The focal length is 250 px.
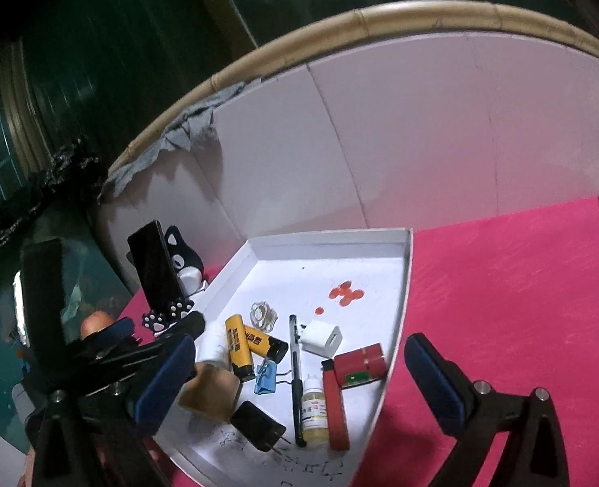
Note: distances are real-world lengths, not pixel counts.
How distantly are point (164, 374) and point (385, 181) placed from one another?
0.971ft

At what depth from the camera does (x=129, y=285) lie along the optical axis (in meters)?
0.538

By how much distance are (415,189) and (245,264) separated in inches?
10.57

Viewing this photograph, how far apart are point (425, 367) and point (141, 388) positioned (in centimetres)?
10.7

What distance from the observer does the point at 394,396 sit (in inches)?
6.35

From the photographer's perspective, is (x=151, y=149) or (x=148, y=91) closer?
(x=151, y=149)

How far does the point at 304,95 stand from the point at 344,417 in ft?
1.048

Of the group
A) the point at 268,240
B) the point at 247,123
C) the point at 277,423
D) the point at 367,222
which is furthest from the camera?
the point at 268,240

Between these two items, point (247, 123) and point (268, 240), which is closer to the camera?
point (247, 123)

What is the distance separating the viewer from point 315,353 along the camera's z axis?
226 mm

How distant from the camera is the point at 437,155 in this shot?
25.3cm

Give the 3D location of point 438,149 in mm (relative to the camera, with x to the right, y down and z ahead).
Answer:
(164, -114, 249)

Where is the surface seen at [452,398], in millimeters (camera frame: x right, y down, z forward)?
(52, 50, 59)

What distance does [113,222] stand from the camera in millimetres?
444

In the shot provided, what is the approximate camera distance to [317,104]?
0.256 m

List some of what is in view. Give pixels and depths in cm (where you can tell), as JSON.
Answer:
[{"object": "white tray", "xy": [399, 295]}, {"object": "black pen", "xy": [296, 376], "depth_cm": 20.5}, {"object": "red case", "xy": [359, 366], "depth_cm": 17.0}, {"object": "blue binder clip", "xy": [266, 378], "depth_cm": 21.1}]

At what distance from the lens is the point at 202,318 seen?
17.3cm

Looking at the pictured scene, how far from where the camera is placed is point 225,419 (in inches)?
6.95
